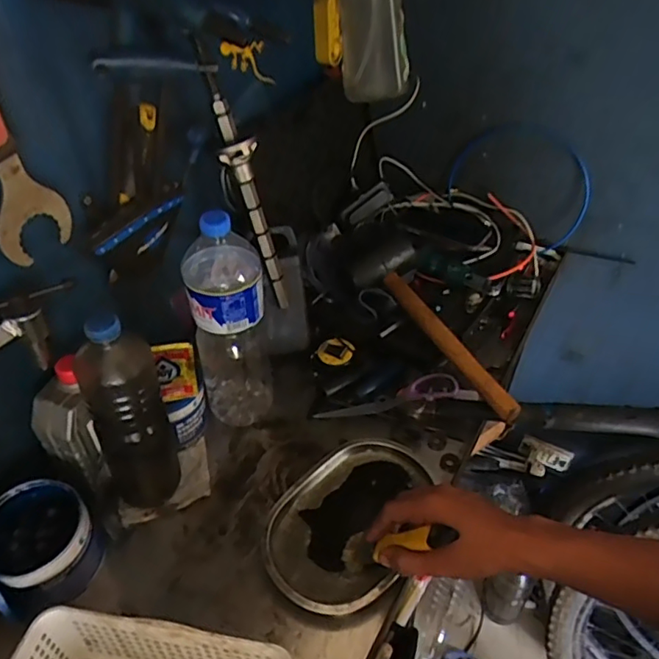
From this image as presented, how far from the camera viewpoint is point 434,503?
0.527 meters

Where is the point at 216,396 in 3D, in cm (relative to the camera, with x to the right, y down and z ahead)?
(-15.7, 9.4, 77.4)

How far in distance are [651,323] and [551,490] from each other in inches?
20.96

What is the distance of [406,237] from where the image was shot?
0.887 meters

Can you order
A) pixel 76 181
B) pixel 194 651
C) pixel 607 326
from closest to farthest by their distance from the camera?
pixel 194 651 → pixel 76 181 → pixel 607 326

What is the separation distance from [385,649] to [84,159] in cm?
62.7

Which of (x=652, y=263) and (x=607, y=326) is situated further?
(x=607, y=326)

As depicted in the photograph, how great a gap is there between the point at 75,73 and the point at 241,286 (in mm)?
255

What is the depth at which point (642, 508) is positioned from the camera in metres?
1.103

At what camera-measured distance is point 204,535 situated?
25.44 inches

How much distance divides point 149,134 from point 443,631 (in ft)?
4.125

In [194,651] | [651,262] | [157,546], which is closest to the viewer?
[194,651]

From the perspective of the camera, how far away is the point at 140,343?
0.549m

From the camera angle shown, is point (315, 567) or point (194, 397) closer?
point (315, 567)

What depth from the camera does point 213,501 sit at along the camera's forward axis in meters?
0.668

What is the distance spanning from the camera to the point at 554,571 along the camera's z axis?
481 millimetres

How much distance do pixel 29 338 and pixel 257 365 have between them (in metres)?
0.305

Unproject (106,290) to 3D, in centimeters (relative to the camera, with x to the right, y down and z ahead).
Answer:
(-25.6, -4.4, 63.6)

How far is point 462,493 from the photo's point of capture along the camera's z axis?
539 millimetres

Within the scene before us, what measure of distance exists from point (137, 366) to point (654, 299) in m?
0.863

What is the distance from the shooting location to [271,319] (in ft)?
2.600

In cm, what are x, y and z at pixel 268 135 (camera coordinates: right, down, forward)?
(-9.0, -28.8, 82.5)

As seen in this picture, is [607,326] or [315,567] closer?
[315,567]
